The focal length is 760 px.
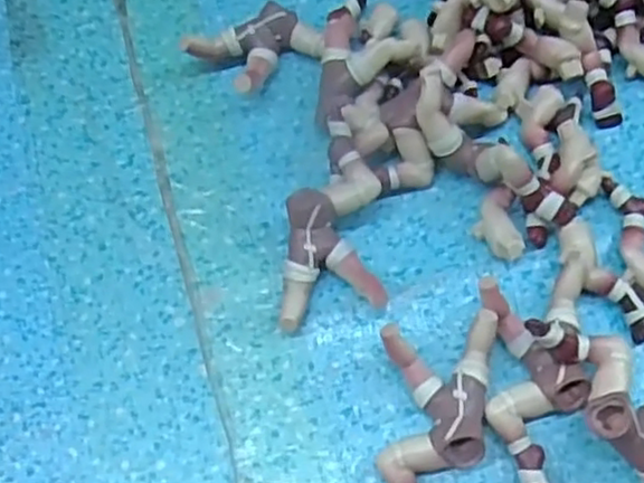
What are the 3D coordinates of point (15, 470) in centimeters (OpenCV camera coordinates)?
(-7.7, 5.8, 19.2)

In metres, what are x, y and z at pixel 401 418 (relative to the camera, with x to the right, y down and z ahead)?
(0.020, 0.045, 0.194)

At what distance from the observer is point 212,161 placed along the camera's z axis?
226mm

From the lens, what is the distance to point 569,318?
0.636 ft

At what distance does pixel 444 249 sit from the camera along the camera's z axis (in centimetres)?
21.2

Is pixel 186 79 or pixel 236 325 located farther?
pixel 186 79

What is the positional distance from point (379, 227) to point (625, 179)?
73mm

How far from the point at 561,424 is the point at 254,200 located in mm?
103

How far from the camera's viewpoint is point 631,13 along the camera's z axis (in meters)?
0.23

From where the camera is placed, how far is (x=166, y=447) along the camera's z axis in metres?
0.19

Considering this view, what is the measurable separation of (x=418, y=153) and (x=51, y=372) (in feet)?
0.38

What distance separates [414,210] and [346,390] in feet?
0.18

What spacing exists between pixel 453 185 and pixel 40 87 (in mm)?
130

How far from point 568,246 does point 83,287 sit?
132 millimetres

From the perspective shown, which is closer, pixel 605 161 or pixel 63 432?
pixel 63 432

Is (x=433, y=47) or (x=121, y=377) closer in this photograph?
(x=121, y=377)

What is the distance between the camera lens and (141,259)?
21.3cm

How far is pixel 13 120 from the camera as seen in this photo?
0.23 metres

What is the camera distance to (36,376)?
0.661 feet

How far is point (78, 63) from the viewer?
240 mm

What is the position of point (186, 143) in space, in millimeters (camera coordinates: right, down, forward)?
(-41, -29, 228)
